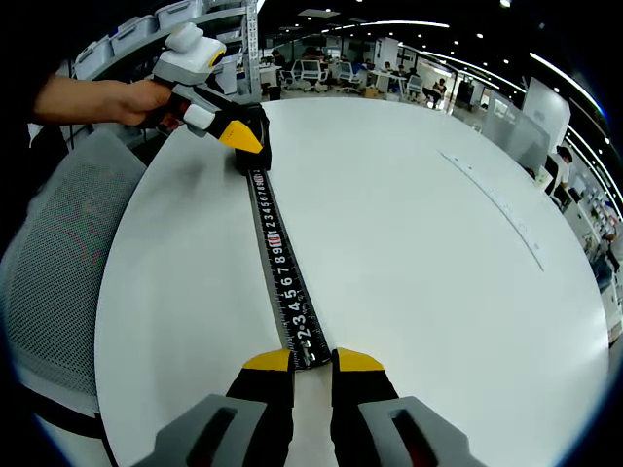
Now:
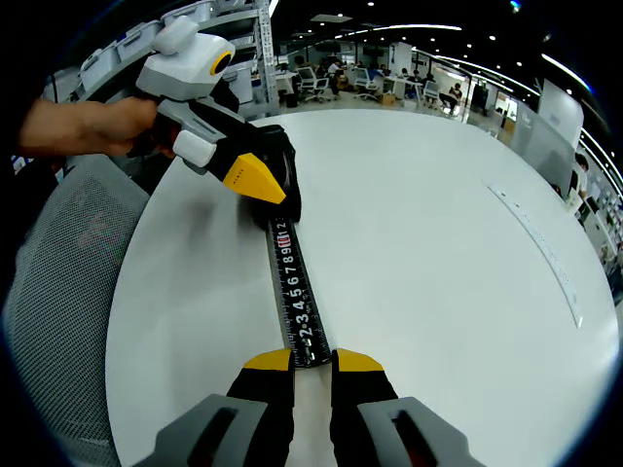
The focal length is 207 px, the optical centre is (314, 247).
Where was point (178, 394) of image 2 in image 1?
[163, 291]
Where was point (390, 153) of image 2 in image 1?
[351, 128]
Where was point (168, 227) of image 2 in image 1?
[166, 183]
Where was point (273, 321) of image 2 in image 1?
[245, 227]
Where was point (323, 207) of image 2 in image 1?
[289, 161]
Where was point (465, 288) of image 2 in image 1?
[404, 212]
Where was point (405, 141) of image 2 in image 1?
[368, 120]
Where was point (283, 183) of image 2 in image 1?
[260, 140]
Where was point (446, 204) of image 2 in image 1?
[393, 161]
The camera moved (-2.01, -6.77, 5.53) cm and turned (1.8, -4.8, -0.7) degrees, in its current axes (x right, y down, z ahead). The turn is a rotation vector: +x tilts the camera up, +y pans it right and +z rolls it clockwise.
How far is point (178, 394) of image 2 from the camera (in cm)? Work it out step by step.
Same point in image 1: (163, 291)
Lens distortion: too large to triangulate
Depth ≈ 9.9 cm
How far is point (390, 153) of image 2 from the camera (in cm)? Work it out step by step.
Same point in image 1: (351, 128)
Lens distortion: too large to triangulate
Depth ≈ 30.5 cm
